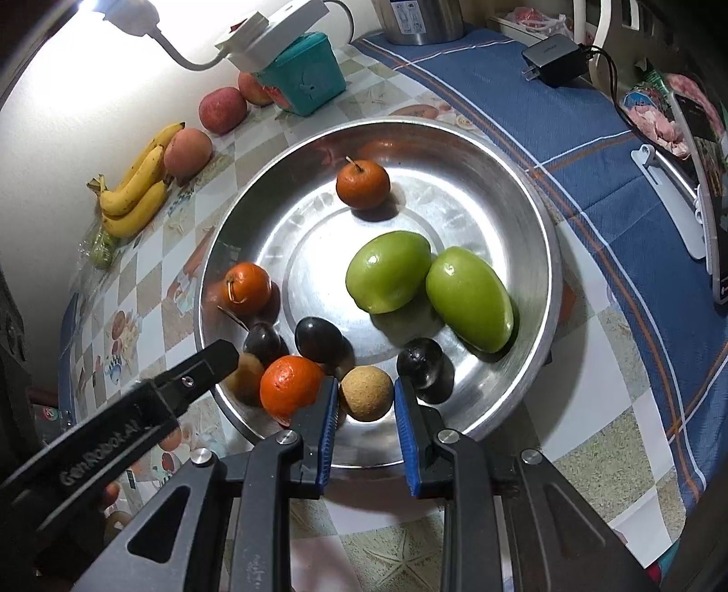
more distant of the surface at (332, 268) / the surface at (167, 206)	the surface at (167, 206)
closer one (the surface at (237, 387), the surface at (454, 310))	the surface at (454, 310)
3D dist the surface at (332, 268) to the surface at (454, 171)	10.8 cm
